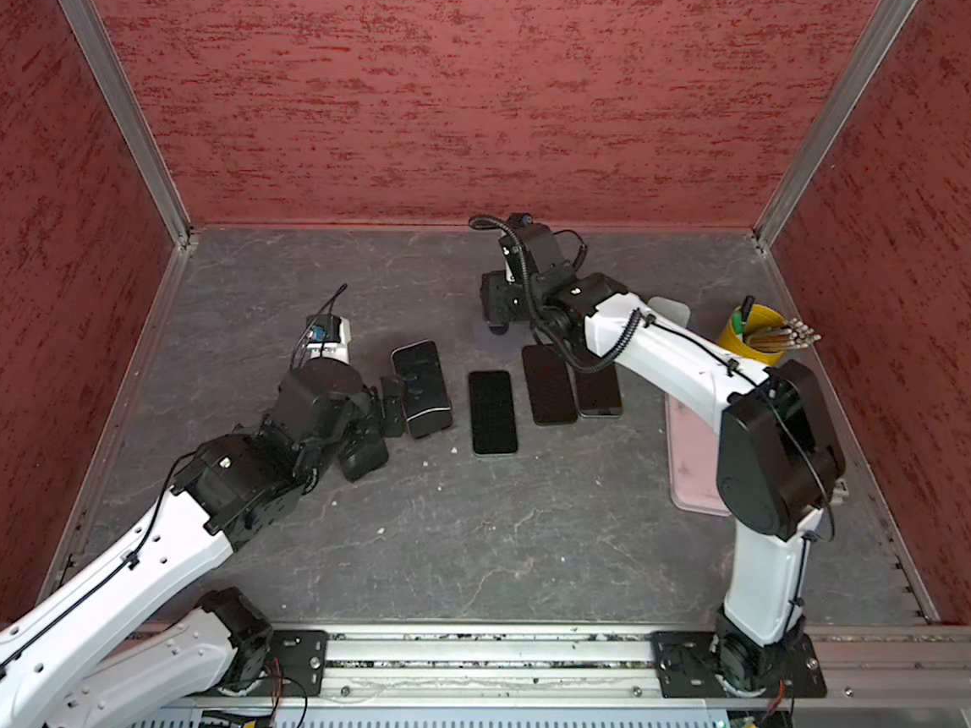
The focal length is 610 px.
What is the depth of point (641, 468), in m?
0.93
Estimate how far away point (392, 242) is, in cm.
122.1
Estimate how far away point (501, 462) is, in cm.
92.8
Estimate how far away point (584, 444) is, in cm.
94.8
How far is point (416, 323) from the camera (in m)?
1.10
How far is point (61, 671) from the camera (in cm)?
41.5
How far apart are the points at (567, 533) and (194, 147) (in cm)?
90.6
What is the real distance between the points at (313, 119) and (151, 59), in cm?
26.6
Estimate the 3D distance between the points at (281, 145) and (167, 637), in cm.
79.1
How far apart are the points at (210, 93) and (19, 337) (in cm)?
48.1
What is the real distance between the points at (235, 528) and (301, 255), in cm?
75.5
